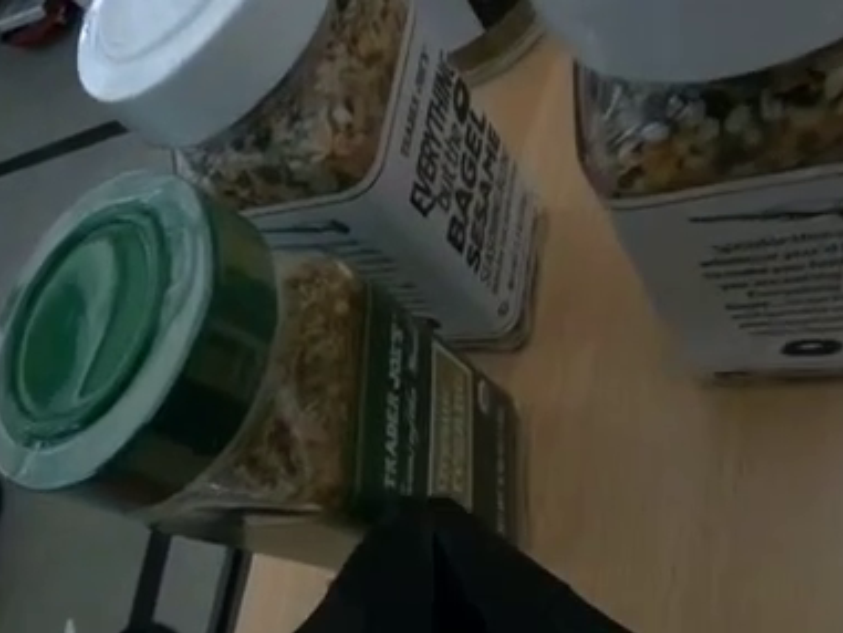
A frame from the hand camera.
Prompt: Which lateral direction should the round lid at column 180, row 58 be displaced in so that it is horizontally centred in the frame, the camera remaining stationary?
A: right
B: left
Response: A: right

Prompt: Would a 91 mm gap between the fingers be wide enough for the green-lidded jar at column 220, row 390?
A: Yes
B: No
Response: A: Yes

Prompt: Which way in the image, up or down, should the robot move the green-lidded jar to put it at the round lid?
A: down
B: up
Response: B: up

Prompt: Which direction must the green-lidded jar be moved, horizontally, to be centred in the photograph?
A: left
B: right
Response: B: right

